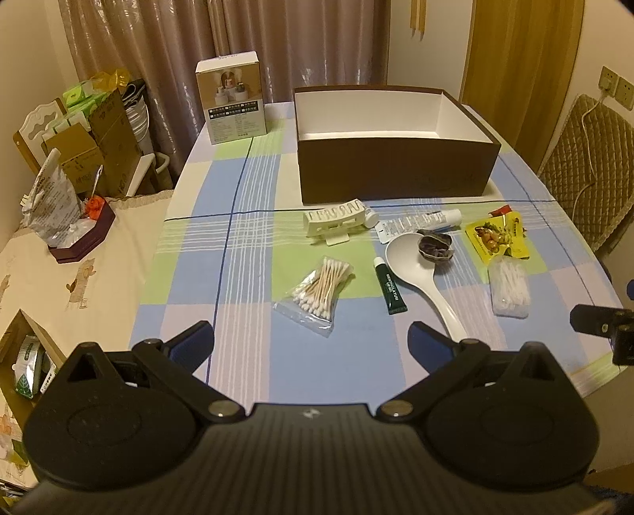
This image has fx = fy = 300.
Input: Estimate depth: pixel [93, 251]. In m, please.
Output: Maybe 0.809 meters.
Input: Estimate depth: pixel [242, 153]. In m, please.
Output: Maybe 0.599 meters.
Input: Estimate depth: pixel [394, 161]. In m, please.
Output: Maybe 0.425 meters.
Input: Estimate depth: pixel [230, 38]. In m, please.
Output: Maybe 1.193 meters.
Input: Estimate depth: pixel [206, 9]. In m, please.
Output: Maybe 1.040 meters.
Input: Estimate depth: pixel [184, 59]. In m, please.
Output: Maybe 1.236 meters.
